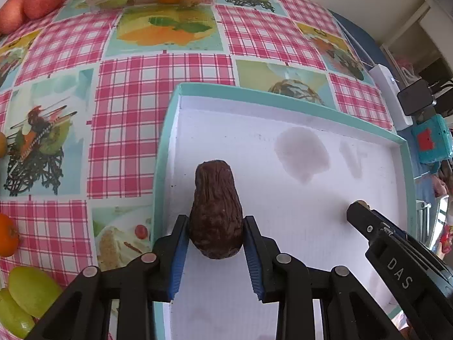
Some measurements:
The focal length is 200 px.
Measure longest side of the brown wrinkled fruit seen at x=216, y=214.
0.055m.
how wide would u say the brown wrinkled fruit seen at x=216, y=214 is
0.027m.
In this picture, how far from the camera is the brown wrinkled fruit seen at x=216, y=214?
0.098m.
